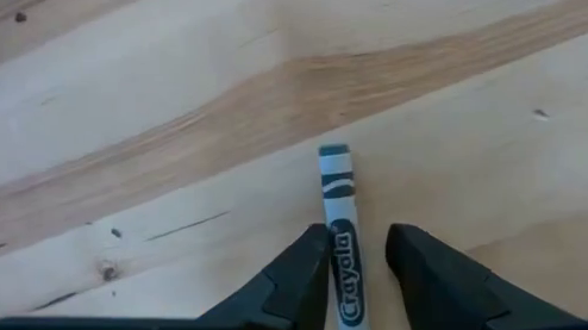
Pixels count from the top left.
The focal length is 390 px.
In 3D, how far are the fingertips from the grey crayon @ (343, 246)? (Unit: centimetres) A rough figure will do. Distance from the claw tips to the grey crayon @ (343, 246) is estimated at 2 centimetres.
